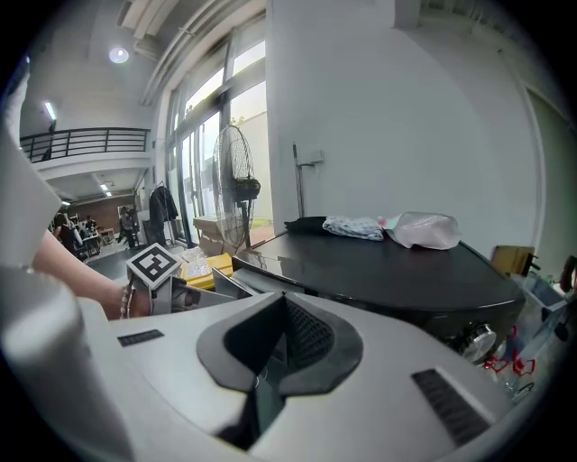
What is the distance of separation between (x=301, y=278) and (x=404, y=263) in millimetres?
201

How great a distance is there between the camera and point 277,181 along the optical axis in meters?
1.014

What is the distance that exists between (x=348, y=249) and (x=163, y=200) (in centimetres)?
348.1

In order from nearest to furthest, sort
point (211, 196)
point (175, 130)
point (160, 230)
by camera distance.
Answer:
point (211, 196) → point (175, 130) → point (160, 230)

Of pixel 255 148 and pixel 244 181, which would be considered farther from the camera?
pixel 255 148

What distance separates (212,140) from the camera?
70.67 inches

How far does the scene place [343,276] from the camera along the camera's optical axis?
8.11 inches

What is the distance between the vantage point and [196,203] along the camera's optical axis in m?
2.269

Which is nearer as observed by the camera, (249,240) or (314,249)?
(314,249)

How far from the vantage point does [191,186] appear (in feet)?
7.408

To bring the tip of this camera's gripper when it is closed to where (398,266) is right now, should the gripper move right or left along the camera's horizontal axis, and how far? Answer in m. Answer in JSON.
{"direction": "right", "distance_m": 0.216}

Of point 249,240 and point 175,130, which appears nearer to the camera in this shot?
point 249,240

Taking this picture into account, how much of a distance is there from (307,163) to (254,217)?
0.980m

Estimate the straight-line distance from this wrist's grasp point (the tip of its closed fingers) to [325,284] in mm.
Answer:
114

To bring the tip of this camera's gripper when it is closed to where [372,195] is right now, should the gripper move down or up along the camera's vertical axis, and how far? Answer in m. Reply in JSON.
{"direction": "up", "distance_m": 0.241}

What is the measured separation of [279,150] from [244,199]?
46.0 centimetres

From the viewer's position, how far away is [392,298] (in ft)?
0.449

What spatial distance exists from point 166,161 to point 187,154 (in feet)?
5.139

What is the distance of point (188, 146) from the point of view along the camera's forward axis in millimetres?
2123

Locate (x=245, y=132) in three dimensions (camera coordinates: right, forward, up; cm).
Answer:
(-49.9, 148.7, 119.2)

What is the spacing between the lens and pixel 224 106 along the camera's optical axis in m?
1.503

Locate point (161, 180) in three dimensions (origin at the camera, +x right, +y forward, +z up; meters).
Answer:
(-3.351, 2.839, 1.262)

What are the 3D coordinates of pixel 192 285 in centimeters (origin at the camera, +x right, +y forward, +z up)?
(-53.3, 65.9, -34.1)

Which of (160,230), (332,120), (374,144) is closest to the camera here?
(374,144)

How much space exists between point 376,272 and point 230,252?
1.186 metres

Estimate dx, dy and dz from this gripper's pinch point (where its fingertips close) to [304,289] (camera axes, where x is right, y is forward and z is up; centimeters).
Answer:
(3.6, 9.2, -4.4)

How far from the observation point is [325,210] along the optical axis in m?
0.898
